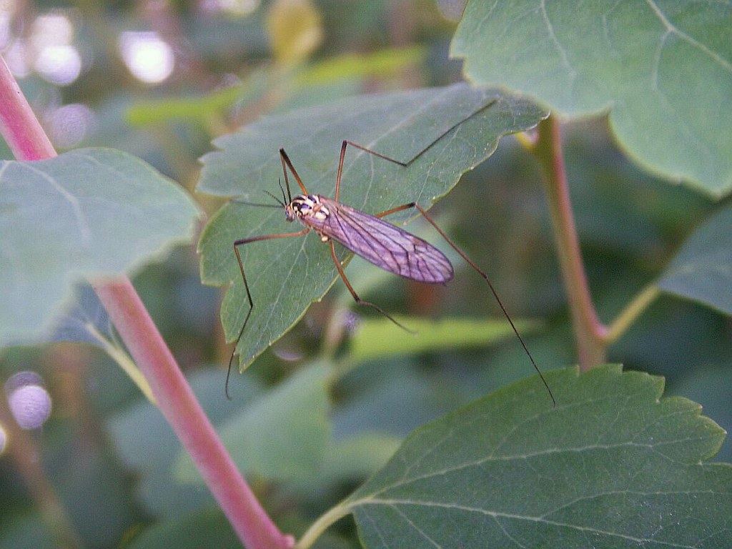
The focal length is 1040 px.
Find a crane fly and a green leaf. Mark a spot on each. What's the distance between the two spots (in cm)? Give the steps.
Crane fly: pixel (364, 242), depth: about 10.5 cm
Green leaf: pixel (359, 189), depth: about 9.1 cm
Difference in the image plane: about 0.4 cm
Depth difference = 10.5 - 9.1 = 1.4 cm
Straight-line distance = sqrt(difference in the image plane^2 + depth difference^2) = sqrt(0.4^2 + 1.4^2) = 1.5 cm
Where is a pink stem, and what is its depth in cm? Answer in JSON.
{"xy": [570, 246], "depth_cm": 10.0}
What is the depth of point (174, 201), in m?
0.08
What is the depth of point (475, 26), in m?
0.08
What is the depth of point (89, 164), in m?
0.08
